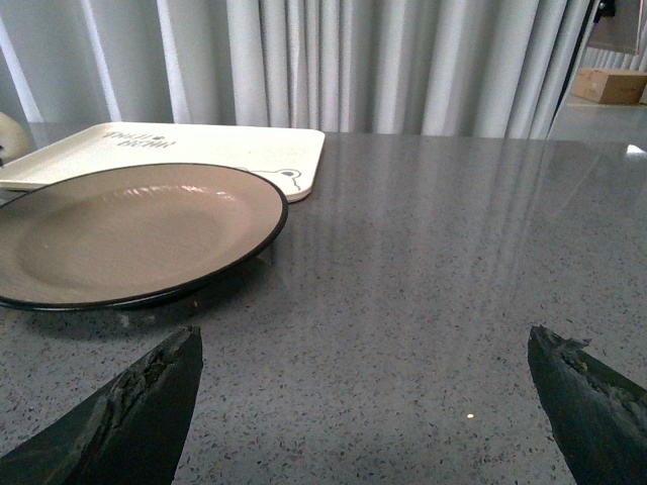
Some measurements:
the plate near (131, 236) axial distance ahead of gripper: 21.6 centimetres
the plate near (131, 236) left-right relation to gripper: left
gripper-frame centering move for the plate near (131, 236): left 16.8 centimetres / down 8.9 centimetres
